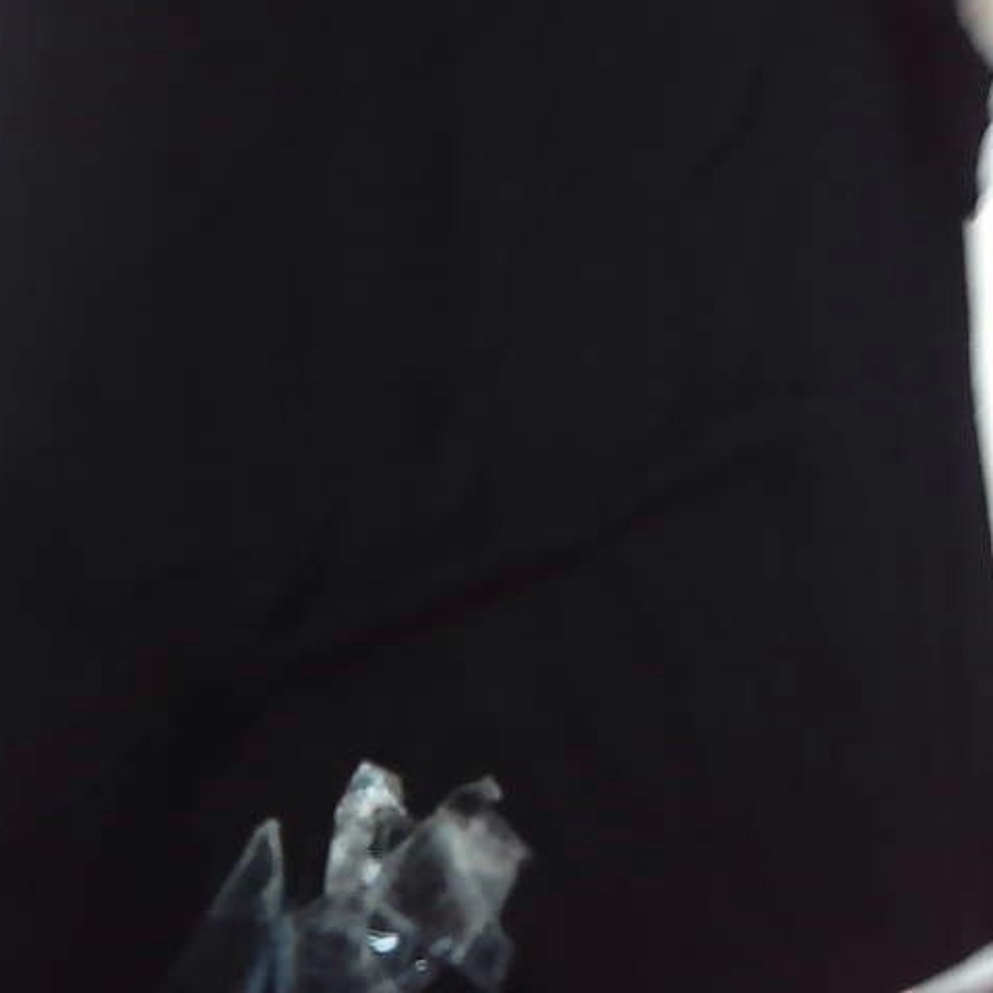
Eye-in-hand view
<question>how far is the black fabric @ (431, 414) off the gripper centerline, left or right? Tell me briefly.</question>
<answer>0.019 m to the right.</answer>
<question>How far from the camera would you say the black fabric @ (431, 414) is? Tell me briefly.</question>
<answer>Roughly 0.221 m from the viewpoint.</answer>
